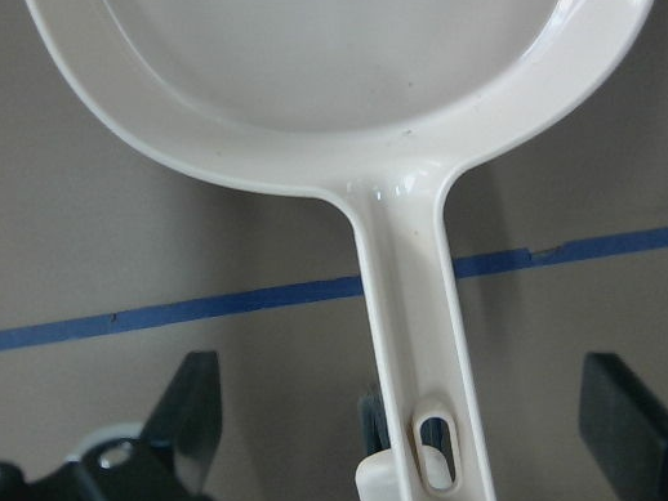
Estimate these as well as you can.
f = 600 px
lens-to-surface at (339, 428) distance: 284 millimetres
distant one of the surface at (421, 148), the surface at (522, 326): the surface at (522, 326)
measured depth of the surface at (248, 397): 282 millimetres
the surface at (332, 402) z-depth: 282 millimetres
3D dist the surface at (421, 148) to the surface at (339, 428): 137 millimetres
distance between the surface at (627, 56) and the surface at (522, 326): 129 millimetres
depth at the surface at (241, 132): 240 millimetres
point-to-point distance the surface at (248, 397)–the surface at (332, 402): 39 millimetres
